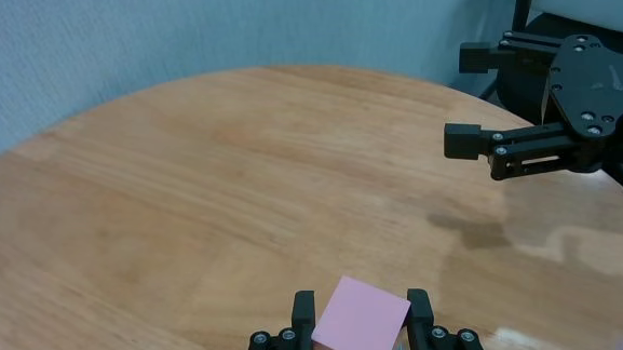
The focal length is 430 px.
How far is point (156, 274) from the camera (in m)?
0.286
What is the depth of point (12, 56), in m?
0.348
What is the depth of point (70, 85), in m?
0.395
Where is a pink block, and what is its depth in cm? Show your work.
Location: (359, 325)
Edge pixels: (321, 317), (394, 347)
Apparent size = √((394 − 321)² + (347 − 317)²) = 79 px
True size ≈ 3.0 cm
Distance = focal length × true size / apparent size = 430 × 3.0 / 79 = 16.3 cm
